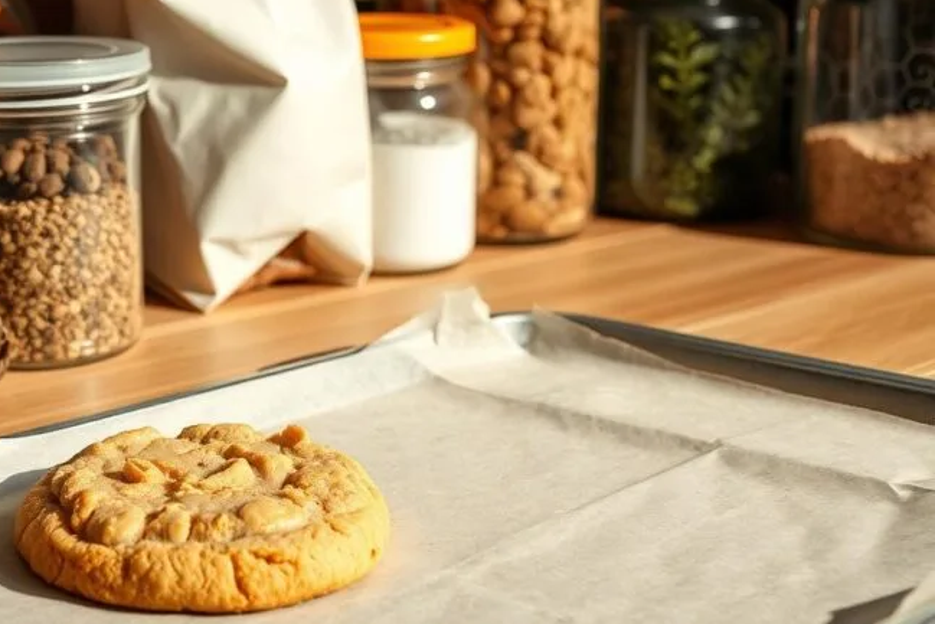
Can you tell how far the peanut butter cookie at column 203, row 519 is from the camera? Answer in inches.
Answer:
24.9 in
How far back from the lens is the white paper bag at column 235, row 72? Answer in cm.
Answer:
85.4 cm
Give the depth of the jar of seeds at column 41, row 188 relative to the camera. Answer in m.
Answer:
0.783 m
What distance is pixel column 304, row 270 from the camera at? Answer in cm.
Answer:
89.0 cm
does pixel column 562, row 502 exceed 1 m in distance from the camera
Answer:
Nope
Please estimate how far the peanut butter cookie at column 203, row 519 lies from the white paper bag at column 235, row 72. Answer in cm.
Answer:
25.5 cm
